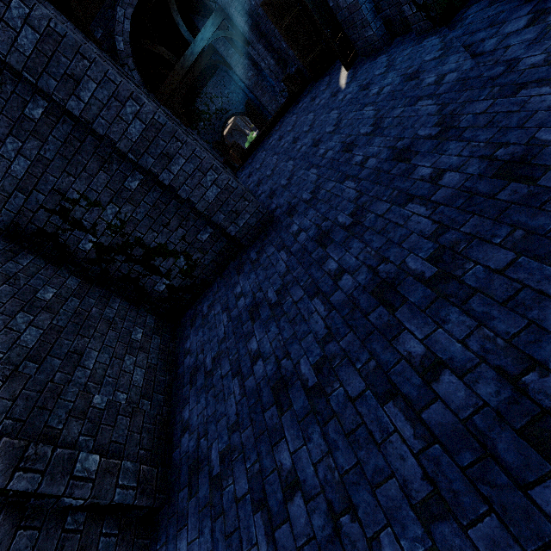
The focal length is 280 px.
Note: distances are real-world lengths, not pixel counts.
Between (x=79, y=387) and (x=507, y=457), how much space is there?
4.47 m

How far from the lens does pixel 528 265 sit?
1925 mm

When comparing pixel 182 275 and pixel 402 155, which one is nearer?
pixel 402 155

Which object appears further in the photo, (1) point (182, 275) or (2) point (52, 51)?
(1) point (182, 275)

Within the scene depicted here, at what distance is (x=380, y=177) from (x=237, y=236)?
2.89 m

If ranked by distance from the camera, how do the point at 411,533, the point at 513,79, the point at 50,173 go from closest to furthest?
the point at 411,533 < the point at 513,79 < the point at 50,173

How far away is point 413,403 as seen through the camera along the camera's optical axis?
1972 millimetres

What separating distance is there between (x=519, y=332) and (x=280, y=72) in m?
13.8

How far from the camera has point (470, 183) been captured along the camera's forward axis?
2643 mm

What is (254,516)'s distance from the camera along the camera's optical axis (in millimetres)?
2383

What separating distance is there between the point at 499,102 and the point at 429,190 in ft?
3.86

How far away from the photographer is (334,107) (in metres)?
6.68

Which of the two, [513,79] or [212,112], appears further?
[212,112]

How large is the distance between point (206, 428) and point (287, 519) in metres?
1.67

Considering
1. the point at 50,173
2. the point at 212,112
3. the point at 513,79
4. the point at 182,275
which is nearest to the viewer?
the point at 513,79

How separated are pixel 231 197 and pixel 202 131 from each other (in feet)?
60.1

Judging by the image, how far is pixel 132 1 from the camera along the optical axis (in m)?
9.80

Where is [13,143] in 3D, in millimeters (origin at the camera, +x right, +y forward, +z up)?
(-4040, 4246, 2037)

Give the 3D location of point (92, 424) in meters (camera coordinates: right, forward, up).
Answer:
(-2.28, 3.44, -1.86)

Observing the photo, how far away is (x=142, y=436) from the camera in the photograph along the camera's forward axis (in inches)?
149

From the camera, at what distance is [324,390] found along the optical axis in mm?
2564

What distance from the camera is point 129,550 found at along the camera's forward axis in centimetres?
296

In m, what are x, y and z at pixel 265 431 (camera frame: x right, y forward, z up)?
(-0.10, 2.80, -1.59)
